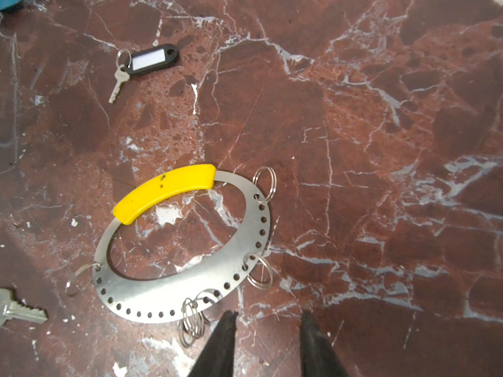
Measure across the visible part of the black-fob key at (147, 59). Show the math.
Actual span ≈ 4.6 cm
Edge pixels: (129, 65), (178, 51)
Span in pixels = √((178 - 129)² + (65 - 51)²) = 51 px
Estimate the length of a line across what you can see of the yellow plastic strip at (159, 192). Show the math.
Actual span ≈ 8.2 cm
Edge pixels: (113, 213), (215, 168)
Span in pixels = √((215 - 113)² + (213 - 168)²) = 111 px
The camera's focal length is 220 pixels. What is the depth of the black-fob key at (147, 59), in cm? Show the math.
Distance = focal length × actual span / span in pixels = 220 × 4.6 / 51 = 19.8 cm
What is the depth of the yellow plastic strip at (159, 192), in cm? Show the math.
Distance = focal length × actual span / span in pixels = 220 × 8.2 / 111 = 16.3 cm
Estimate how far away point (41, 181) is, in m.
0.18
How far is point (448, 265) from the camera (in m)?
0.13
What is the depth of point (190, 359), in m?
0.14
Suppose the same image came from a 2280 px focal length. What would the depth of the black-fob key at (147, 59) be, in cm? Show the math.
Distance = focal length × actual span / span in pixels = 2280 × 4.6 / 51 = 205.6 cm
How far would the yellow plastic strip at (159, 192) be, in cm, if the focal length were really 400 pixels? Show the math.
Distance = focal length × actual span / span in pixels = 400 × 8.2 / 111 = 29.5 cm
